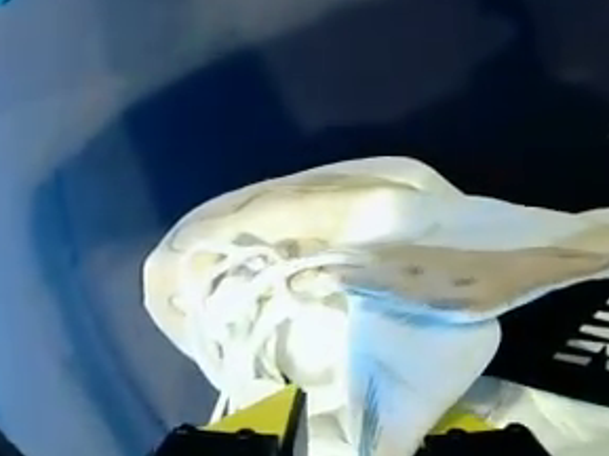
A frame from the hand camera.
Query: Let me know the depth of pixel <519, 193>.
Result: About 17.8cm.
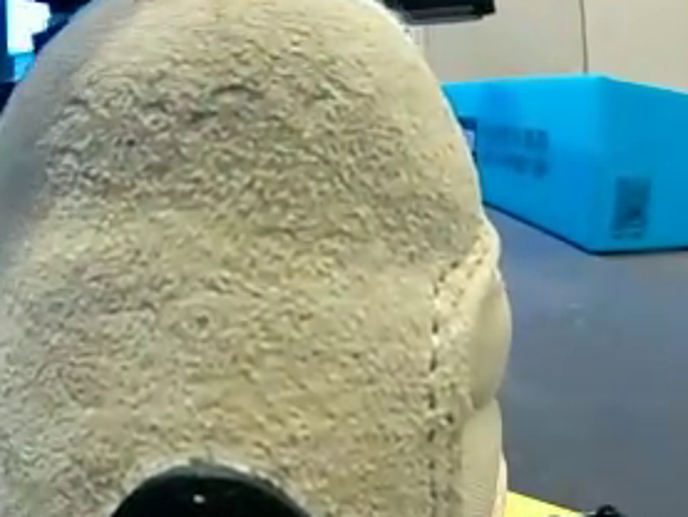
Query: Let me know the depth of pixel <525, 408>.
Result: About 18.9cm.
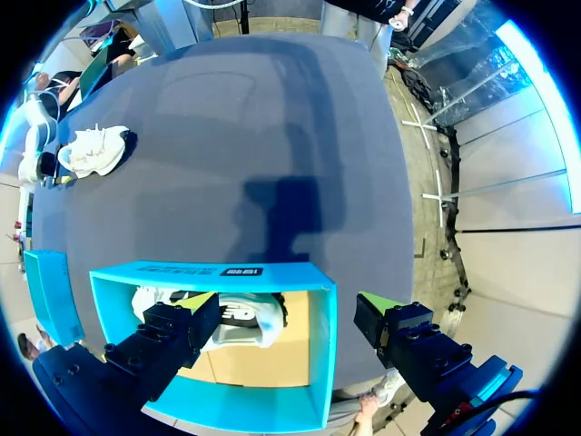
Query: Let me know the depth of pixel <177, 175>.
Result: About 32.7cm.
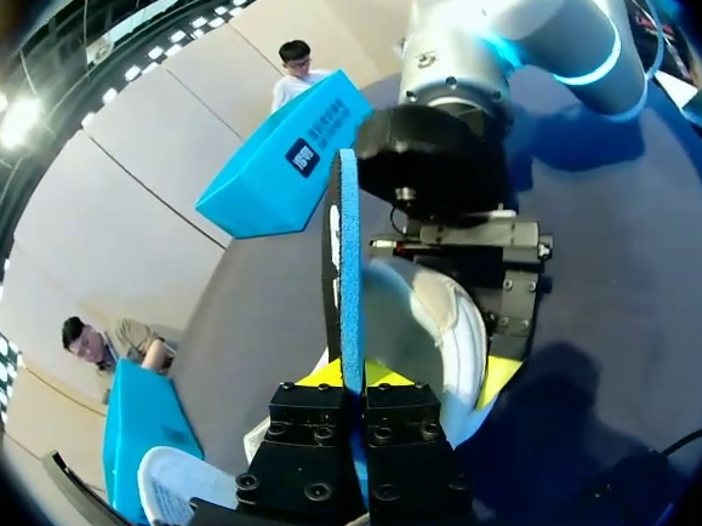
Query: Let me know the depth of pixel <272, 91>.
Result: About 188.7cm.
